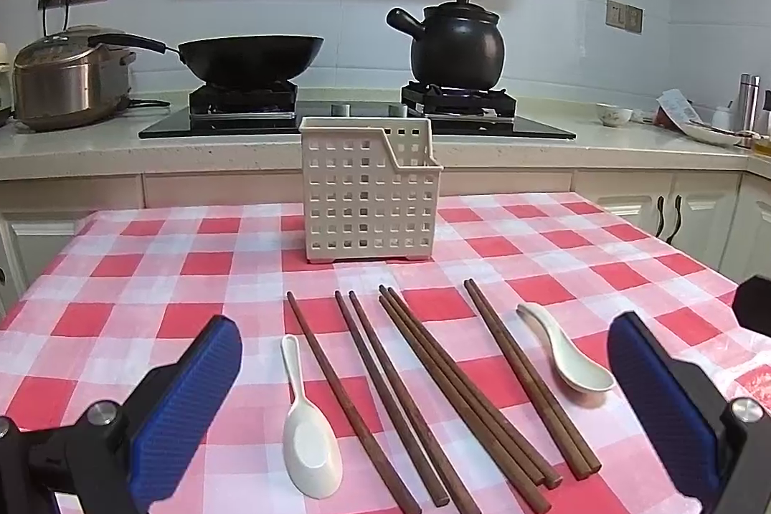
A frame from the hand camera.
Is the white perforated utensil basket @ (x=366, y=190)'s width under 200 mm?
Yes

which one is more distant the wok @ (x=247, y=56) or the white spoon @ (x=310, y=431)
The wok

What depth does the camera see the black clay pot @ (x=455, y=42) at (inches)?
34.5 in

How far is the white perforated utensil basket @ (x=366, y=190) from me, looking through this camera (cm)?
45.0 cm

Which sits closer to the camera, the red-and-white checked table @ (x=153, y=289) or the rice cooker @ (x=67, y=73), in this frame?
The red-and-white checked table

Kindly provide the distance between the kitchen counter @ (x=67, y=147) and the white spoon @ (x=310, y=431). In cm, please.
63.2 cm

